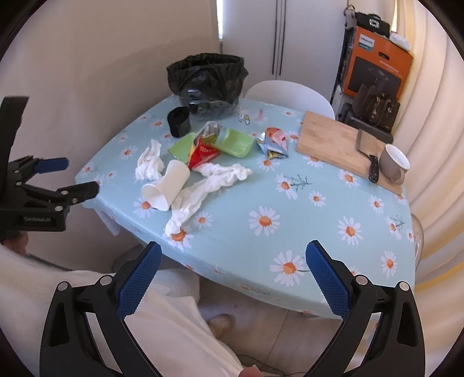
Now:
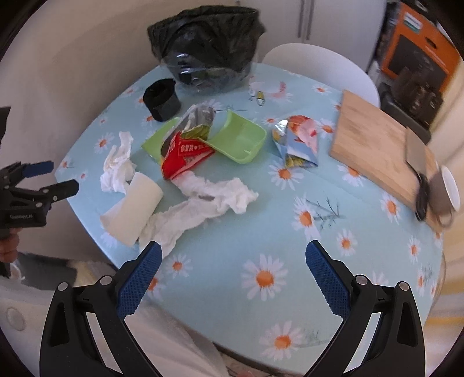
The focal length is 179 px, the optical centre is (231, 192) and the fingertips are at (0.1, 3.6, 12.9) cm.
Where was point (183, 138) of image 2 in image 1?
[201, 142]
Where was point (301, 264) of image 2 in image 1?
[288, 212]
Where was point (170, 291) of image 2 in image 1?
[197, 239]
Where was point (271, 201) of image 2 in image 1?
[260, 177]
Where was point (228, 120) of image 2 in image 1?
[228, 133]
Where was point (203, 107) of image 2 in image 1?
[213, 123]
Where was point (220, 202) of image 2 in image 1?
[230, 175]
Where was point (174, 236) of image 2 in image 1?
[200, 198]
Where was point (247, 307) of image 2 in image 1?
[256, 241]
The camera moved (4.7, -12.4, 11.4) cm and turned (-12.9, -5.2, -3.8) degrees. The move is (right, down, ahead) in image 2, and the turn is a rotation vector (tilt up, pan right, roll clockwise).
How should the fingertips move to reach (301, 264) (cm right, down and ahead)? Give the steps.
Same point in image 1: (288, 212)
Lens distortion: too large to triangulate
Depth by eye ~ 20.7 cm
Right of the camera ~ 9.2 cm
Down from the camera ~ 9.4 cm
From the fingertips = (right, down, depth) - fingertips = (9.2, 9.4, 20.7) - (0.1, 3.6, 12.9) = (9.1, 5.8, 7.8) cm
Between the fingers? no
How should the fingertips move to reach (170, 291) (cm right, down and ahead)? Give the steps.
Same point in image 1: (197, 239)
Lens distortion: too large to triangulate
Depth by eye ~ 20.3 cm
Right of the camera ~ -8.2 cm
Down from the camera ~ 13.2 cm
From the fingertips = (right, down, depth) - fingertips = (-8.2, 13.2, 20.3) - (0.1, 3.6, 12.9) = (-8.3, 9.6, 7.4) cm
Between the fingers? no
